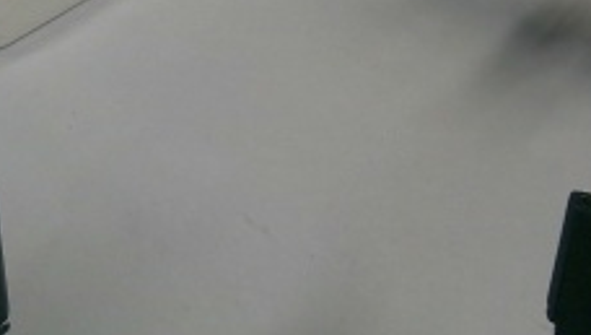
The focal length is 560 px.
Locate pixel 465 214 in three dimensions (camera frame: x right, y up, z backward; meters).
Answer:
(0.068, -0.019, -0.241)

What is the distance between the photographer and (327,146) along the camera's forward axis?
0.802ft

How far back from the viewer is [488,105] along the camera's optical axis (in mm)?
302

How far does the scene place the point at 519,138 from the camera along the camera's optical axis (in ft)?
0.948

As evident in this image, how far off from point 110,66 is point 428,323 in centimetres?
16.5

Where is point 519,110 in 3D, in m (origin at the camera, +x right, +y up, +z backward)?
(0.114, 0.029, -0.307)

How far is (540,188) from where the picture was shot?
10.51 inches

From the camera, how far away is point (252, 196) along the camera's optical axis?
21.3 cm

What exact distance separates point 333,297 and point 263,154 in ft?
0.218

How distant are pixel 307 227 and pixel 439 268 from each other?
0.168ft

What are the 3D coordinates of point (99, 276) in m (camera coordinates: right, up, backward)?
(-0.062, -0.034, -0.171)

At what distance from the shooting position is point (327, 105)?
26.4 cm

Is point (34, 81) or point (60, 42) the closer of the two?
point (34, 81)

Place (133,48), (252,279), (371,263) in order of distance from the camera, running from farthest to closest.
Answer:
1. (133,48)
2. (371,263)
3. (252,279)

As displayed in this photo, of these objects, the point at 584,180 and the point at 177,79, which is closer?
the point at 177,79

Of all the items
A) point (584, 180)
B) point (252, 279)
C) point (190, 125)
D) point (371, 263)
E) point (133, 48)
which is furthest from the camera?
point (584, 180)

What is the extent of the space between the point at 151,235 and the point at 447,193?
0.127m

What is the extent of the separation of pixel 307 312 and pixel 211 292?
0.032 m

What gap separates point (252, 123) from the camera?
241mm

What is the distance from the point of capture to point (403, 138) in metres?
0.263

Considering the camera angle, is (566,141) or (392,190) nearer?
(392,190)

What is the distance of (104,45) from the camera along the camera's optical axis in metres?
0.248

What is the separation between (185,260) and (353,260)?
0.061 metres
